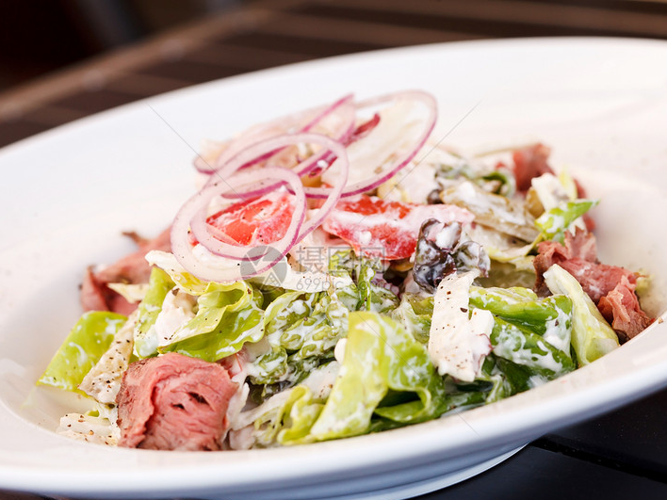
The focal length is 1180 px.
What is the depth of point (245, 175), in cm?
38.9
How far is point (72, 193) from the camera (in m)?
0.490
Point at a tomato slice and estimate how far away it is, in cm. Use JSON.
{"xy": [385, 224], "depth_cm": 38.0}
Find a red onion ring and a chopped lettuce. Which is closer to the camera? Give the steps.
Red onion ring: at (263, 185), depth: about 38.4 cm
Chopped lettuce: at (371, 383), depth: about 31.8 cm
Depths: 31.8 < 38.4
Answer: chopped lettuce
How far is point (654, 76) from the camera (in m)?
0.464
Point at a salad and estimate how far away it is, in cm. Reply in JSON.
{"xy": [340, 288], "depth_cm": 36.3}
